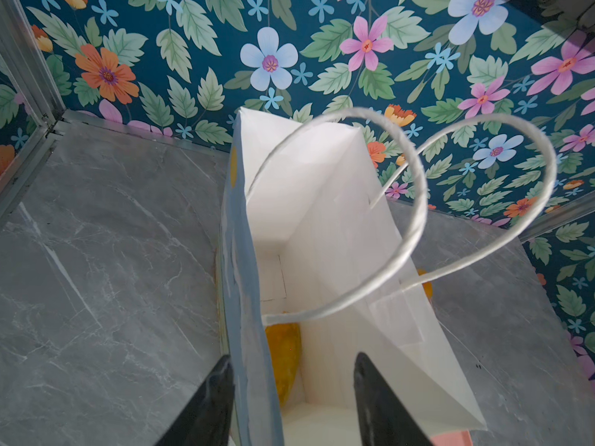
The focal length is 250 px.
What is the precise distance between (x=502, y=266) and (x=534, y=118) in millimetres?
347

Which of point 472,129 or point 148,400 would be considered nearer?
point 148,400

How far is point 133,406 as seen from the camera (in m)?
0.284

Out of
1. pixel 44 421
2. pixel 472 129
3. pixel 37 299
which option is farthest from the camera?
pixel 472 129

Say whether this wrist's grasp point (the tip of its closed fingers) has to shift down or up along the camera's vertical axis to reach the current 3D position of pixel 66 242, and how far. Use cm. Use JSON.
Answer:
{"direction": "up", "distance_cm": 2.8}

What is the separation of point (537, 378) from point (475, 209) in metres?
0.379

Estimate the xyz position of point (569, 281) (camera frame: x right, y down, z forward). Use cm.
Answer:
(72.5, 14.5, 66.6)

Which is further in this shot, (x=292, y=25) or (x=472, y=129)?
(x=472, y=129)

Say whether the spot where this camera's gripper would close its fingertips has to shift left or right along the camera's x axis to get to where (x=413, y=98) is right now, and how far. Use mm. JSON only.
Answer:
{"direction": "right", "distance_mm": 206}

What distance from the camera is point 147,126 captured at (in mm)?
482

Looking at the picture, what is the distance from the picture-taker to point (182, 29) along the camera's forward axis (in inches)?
14.05

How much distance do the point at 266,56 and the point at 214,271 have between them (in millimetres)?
322

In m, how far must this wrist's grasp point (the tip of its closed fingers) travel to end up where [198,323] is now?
0.299

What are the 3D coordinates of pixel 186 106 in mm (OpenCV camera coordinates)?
(-201, -197, 449)

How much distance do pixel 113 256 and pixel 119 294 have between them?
0.053 m

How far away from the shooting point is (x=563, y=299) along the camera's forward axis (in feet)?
2.195

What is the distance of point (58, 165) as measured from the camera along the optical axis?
15.07 inches

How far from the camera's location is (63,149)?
1.306 ft

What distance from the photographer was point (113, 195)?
1.278 feet

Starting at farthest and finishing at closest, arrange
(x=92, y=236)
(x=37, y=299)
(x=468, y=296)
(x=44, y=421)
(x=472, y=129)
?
1. (x=468, y=296)
2. (x=472, y=129)
3. (x=92, y=236)
4. (x=37, y=299)
5. (x=44, y=421)

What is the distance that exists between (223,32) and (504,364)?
29.57 inches

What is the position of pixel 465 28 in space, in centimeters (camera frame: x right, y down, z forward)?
(24.0, -26.0, 36.0)

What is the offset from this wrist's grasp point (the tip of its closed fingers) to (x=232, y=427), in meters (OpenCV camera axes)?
(-0.035, 0.055, 0.043)

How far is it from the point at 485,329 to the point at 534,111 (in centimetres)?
40.9

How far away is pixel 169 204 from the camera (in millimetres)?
415

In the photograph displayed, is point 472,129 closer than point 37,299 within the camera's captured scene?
No

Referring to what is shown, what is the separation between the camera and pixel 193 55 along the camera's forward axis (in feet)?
1.260
